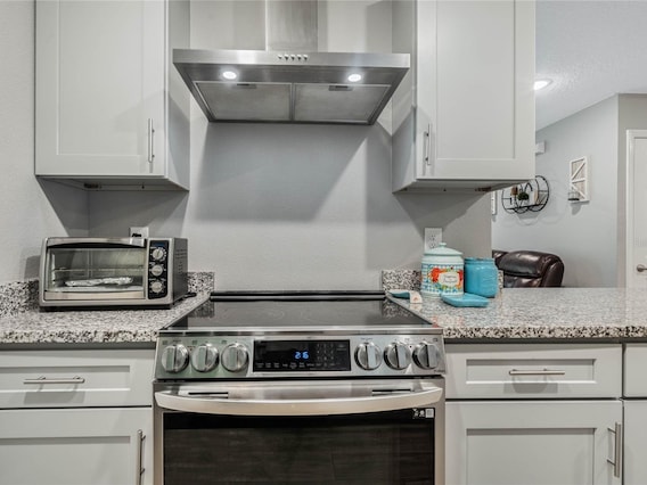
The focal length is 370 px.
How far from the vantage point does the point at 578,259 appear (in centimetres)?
418

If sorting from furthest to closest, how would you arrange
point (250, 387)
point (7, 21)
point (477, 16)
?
point (477, 16)
point (7, 21)
point (250, 387)

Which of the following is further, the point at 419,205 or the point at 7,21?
the point at 419,205

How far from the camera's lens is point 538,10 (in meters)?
2.39

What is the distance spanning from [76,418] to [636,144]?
490 centimetres

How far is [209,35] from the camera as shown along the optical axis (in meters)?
1.73

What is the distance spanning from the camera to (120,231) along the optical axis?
67.6 inches

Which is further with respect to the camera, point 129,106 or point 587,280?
point 587,280

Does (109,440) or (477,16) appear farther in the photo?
(477,16)

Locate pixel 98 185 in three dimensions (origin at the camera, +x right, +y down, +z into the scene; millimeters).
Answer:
(-1037, -265, 1653)

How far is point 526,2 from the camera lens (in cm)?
148

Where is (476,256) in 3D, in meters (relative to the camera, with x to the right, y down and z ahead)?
(0.77, 0.07, 1.88)

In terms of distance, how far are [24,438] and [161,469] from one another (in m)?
0.40

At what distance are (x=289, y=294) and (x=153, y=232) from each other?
2.37ft

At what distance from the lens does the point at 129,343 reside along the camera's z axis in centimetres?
103

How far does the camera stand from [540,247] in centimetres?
479

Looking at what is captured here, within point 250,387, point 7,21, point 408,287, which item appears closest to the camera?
point 250,387

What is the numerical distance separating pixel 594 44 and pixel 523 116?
2.02 m

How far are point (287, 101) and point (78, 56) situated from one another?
31.4 inches

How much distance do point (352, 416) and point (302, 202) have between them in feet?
3.43

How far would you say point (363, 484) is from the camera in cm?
102

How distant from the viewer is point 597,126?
3.98 meters

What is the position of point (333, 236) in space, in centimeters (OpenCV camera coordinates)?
(5, -3, 180)
